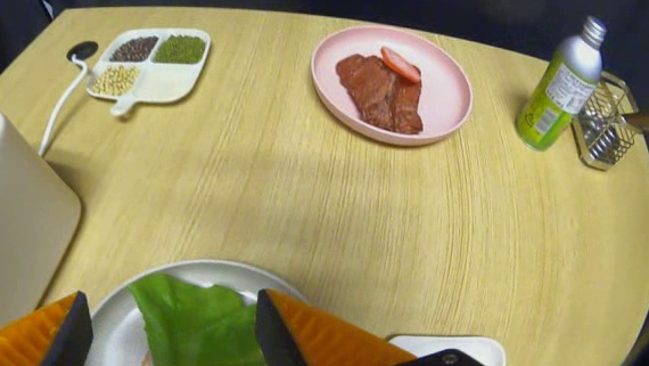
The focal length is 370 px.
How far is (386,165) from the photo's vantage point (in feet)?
1.320

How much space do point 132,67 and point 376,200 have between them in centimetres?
36.7

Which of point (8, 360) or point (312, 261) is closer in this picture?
point (8, 360)

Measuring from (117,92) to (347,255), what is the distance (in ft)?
1.149

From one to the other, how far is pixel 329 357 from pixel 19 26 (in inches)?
42.13

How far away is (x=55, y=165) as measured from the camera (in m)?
0.350

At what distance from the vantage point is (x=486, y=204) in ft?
1.273

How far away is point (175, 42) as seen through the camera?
1.537 feet

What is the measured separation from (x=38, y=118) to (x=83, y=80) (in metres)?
0.095

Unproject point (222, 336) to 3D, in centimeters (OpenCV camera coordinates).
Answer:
(-6.6, 13.5, 25.7)

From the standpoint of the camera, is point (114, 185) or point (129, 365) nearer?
point (129, 365)

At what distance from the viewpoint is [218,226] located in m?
0.342

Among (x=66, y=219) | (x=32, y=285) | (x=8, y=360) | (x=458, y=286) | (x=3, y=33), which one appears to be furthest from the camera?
(x=3, y=33)

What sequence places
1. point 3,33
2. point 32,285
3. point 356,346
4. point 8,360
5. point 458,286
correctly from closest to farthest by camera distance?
point 8,360, point 356,346, point 32,285, point 458,286, point 3,33

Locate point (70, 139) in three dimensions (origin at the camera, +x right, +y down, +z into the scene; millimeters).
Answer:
(-305, -58, 373)

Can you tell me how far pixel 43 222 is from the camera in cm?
24.4

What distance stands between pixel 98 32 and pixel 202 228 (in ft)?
1.541

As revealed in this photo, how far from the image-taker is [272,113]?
0.427 metres

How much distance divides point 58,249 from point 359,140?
0.335 m

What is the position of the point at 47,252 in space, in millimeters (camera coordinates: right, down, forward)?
(-232, 78, 255)

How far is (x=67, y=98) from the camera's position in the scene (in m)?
0.411

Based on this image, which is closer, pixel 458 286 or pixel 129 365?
pixel 129 365

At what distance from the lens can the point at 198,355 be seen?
245 mm
